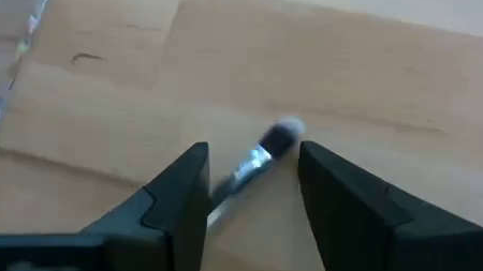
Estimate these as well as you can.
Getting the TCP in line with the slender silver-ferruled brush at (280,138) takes 6 millimetres to the right and 6 millimetres up.
